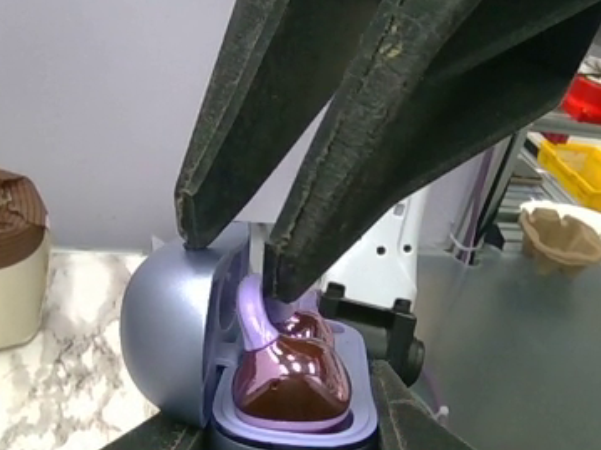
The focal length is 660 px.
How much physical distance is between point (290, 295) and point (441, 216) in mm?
731

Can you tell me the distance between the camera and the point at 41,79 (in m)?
0.64

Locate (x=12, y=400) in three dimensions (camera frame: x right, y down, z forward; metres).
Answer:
(-0.223, 0.136, 0.502)

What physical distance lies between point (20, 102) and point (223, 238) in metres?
0.60

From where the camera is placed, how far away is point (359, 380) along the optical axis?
11.7cm

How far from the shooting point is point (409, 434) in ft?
0.31

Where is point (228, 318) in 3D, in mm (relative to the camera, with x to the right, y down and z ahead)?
(-13, 17, 116)

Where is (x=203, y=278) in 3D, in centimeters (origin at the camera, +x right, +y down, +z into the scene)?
(-1.6, 0.9, 10.7)

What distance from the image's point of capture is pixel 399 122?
0.304 ft

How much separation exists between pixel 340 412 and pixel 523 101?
72 mm

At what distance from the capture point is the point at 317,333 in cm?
11.9

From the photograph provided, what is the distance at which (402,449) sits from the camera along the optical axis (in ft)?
0.29

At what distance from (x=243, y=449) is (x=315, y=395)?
0.57 inches

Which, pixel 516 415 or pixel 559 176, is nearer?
pixel 516 415

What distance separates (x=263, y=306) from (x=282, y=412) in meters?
0.02

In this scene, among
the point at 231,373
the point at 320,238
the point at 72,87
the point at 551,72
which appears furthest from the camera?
the point at 72,87

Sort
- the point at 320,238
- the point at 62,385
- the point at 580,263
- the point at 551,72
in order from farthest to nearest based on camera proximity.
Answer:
1. the point at 580,263
2. the point at 62,385
3. the point at 551,72
4. the point at 320,238

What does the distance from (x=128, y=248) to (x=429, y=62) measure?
70.0 centimetres

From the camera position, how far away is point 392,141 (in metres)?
0.10

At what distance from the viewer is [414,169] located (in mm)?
115

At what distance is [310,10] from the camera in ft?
0.34

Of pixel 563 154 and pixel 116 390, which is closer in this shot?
pixel 116 390

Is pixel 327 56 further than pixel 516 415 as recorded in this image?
No
